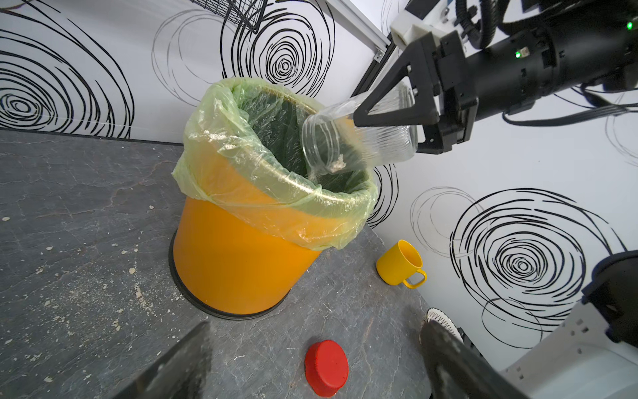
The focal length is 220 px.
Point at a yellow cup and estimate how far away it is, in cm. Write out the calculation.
Pixel: (399, 262)
Endpoints: (386, 282), (419, 254)
Size in the image = sqrt((419 - 386)^2 + (282 - 254)^2) = 43 px
Actual size: about 11.3 cm
Depth = focal length * actual size / size in the image = 220 * 11.3 / 43 = 57.8 cm
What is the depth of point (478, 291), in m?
0.620
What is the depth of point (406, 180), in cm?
72.4
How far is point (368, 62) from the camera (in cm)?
73.9
